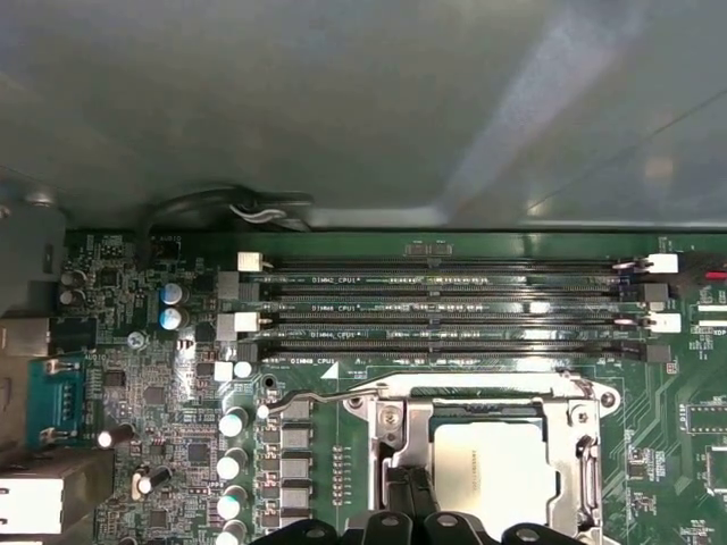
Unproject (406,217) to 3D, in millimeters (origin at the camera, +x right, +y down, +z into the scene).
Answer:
(15, -22, 163)

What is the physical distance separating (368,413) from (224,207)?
0.088m

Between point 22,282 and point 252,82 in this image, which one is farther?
point 22,282

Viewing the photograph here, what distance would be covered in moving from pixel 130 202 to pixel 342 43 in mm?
104

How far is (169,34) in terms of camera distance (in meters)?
0.061

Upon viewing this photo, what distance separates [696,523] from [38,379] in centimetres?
24.5

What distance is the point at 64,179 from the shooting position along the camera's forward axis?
0.113 meters

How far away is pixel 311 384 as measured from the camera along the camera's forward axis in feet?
0.547

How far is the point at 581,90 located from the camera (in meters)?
0.071

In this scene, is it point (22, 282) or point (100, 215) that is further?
point (100, 215)

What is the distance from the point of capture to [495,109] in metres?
0.080

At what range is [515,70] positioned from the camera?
6.7 cm

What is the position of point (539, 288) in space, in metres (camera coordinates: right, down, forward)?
(0.065, 0.004, 0.167)

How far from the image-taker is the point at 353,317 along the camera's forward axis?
16.7cm

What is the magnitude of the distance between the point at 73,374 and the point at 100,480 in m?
0.040

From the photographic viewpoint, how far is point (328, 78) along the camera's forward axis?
72 mm

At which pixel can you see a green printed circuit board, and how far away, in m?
(160, 387), 0.167 m

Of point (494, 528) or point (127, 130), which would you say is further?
point (494, 528)
